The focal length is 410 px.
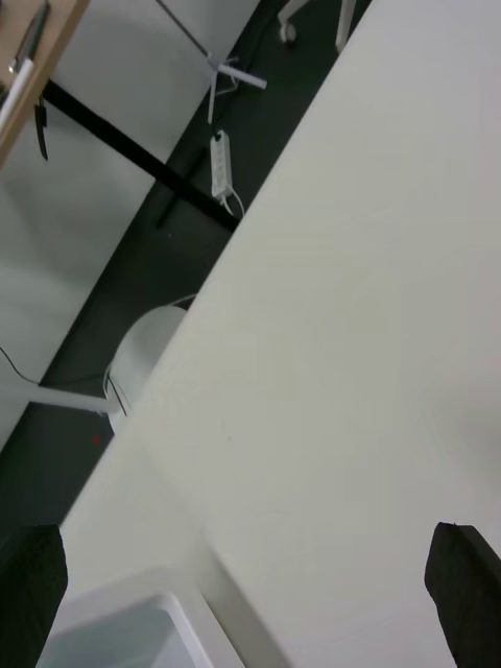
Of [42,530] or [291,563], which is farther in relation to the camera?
[291,563]

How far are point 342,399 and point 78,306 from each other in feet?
6.506

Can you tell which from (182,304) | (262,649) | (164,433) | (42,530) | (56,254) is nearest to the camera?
(42,530)

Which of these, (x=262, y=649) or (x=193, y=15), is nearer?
(x=262, y=649)

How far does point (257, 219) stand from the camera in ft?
1.220

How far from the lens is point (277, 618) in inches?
10.36

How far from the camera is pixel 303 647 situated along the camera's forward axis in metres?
0.248

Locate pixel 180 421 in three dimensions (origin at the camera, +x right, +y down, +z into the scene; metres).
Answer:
(-0.061, 0.078, 0.366)

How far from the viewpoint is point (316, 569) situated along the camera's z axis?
0.839 ft

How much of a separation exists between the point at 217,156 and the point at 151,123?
37.5cm

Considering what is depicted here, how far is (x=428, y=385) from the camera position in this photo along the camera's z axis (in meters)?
0.243

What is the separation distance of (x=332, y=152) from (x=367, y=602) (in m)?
0.322

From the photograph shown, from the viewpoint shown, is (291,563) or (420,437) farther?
(291,563)

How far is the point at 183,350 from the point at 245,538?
17.3 centimetres

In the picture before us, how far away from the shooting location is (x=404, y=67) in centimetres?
31.4

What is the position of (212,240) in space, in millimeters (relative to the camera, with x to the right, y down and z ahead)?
(-139, -364, 1589)

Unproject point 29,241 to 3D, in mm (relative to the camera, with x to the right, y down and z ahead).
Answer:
(-941, -400, 1752)

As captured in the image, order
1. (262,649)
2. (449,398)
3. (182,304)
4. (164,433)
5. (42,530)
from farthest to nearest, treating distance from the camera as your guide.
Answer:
1. (182,304)
2. (164,433)
3. (262,649)
4. (449,398)
5. (42,530)

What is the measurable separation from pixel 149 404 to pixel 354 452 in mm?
214

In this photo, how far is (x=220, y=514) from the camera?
312 mm

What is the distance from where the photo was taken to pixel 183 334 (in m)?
0.394

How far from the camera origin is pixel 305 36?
156.7 centimetres

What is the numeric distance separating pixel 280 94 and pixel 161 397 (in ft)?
5.088
